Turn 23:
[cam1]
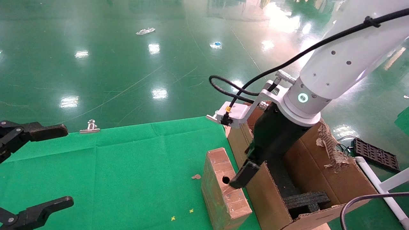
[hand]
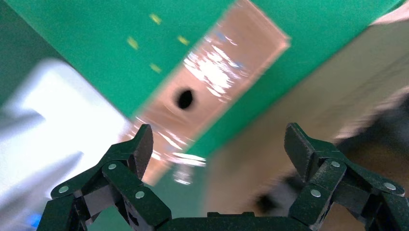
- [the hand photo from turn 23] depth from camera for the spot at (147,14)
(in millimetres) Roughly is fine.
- 310 mm
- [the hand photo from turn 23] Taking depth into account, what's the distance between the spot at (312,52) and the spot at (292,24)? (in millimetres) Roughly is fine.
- 52 mm
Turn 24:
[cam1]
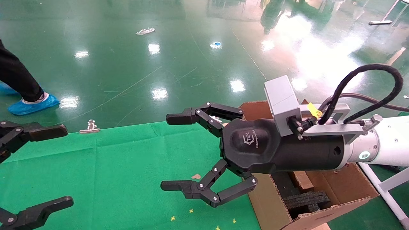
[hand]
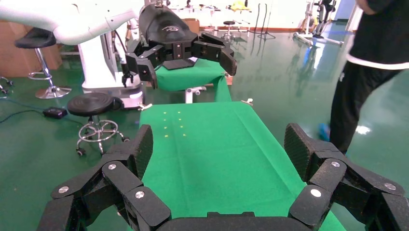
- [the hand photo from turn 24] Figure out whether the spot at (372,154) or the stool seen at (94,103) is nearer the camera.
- the stool seen at (94,103)
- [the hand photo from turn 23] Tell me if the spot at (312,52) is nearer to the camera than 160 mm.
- no
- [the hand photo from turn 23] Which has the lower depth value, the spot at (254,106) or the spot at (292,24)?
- the spot at (292,24)
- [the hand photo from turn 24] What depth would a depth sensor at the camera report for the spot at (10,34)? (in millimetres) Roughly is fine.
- 2317 mm
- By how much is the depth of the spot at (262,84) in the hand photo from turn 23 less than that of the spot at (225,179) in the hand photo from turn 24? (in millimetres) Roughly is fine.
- 341 mm
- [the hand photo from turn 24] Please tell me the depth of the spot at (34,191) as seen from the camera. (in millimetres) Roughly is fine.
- 1264 mm
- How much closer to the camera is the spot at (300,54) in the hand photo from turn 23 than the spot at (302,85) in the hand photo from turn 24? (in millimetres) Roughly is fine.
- 2386 mm
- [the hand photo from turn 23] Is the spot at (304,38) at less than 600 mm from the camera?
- yes
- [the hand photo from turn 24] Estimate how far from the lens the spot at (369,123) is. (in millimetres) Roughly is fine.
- 2037 mm
